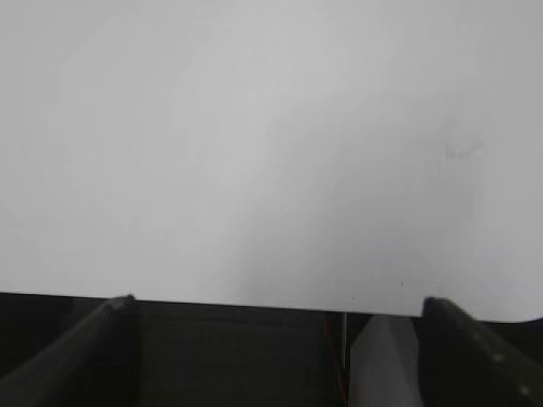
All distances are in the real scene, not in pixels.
Q1. Measure how far the point at [235, 82] and the point at [167, 144] are from each other. Round it. Don't use digits.
A1. two inches

Q2. I want to know how far the point at [167, 144] is from the camera. Round it. Don't use digits.
A2. eleven inches

Q3. Along the viewing direction, how far away is the point at [454, 190]? Round it. Don't use digits.
A3. eleven inches

Q4. How far do you reckon the point at [237, 378] is from the point at [481, 45]? Round it. Don't use digits.
A4. thirty-three inches

Q5. How far is the point at [235, 82] from where the picture was taken? Round it. Don't use digits.
A5. eleven inches

Q6. Looking at this photo, would you say the point at [28, 1] is nearer to the camera than the point at [237, 378]?
A6. yes

Q7. Report the point-to-point distance between the point at [454, 190] and the point at [28, 1]. Round it. Don't use digits.
A7. ten inches

Q8. How far away does the point at [481, 45] sit from the point where this was shot? Round it. Don't use digits.
A8. eleven inches

